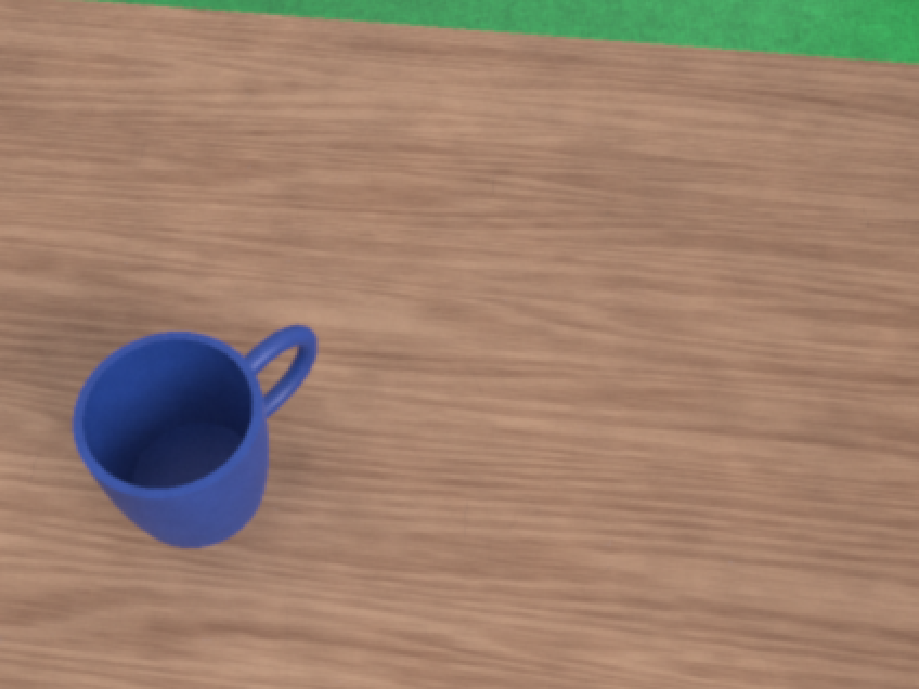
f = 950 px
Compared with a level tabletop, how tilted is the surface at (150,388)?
86°
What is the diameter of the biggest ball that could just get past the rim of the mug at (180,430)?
0.072 m
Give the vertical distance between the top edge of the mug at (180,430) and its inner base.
0.068 m
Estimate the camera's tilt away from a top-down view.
33°
